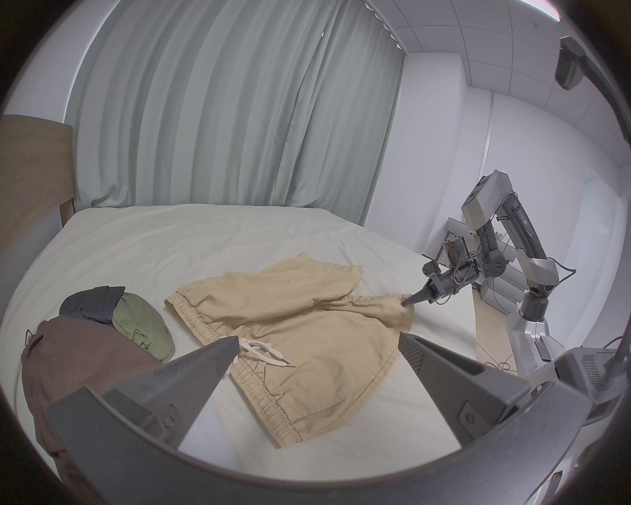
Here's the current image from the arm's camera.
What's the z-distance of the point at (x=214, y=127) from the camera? The depth is 0.798 m.
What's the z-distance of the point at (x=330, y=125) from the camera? The depth is 1.290 m.
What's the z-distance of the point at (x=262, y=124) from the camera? The depth is 0.985 m.
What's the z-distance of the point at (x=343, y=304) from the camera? The depth is 0.396 m.
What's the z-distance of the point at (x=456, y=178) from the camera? The depth is 1.857 m.
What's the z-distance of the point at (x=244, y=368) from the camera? The depth is 0.214 m.
